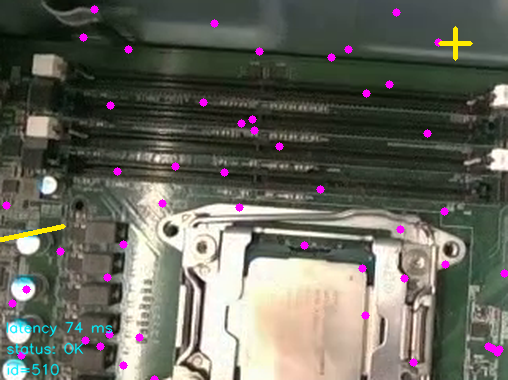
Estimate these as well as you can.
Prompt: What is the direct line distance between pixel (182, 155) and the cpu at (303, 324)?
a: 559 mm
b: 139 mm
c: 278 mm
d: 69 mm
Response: d: 69 mm

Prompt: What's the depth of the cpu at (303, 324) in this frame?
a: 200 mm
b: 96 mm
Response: a: 200 mm

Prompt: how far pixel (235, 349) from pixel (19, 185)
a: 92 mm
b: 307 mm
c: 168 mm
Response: a: 92 mm

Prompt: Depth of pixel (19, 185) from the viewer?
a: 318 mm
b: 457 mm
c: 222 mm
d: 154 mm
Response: c: 222 mm

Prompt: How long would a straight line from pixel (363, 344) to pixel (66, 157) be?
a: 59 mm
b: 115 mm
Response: b: 115 mm

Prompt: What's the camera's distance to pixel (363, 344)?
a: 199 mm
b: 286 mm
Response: a: 199 mm

